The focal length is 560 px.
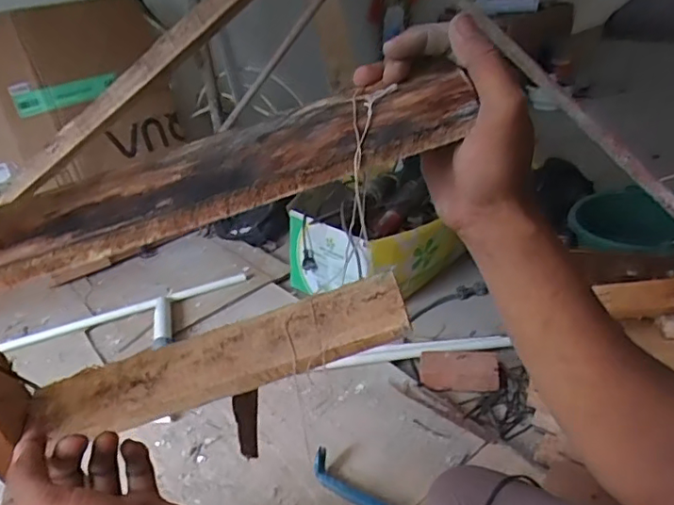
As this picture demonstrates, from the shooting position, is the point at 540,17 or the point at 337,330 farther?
the point at 540,17

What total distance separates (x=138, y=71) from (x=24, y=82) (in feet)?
2.428

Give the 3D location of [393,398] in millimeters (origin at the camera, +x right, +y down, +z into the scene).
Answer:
(113, 293, 1126)

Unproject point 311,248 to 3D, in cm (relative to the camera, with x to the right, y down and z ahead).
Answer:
(-6.3, -1.0, 137.5)

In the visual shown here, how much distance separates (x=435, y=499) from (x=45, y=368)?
1.025 meters

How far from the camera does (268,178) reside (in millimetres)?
310

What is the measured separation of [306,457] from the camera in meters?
1.033

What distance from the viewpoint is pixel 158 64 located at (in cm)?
93.9

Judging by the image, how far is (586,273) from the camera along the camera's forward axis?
102.9 cm

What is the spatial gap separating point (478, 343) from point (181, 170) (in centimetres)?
101.5

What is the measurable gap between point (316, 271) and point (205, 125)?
85.4cm

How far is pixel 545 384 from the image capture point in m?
0.374

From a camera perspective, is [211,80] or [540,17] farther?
[540,17]

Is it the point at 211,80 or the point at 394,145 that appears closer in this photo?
the point at 394,145

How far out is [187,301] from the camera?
4.809ft

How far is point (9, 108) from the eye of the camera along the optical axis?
5.018 feet

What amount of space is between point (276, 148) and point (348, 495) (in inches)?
31.28

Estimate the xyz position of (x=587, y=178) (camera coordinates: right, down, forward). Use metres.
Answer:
(0.679, -0.201, 1.535)

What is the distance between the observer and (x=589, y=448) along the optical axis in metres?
0.380

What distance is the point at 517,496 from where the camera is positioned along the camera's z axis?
0.650 meters

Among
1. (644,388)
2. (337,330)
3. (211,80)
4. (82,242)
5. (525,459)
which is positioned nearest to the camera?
(82,242)

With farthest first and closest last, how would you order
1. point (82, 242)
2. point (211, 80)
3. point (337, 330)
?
point (211, 80), point (337, 330), point (82, 242)

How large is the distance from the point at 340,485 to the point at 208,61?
4.228 ft
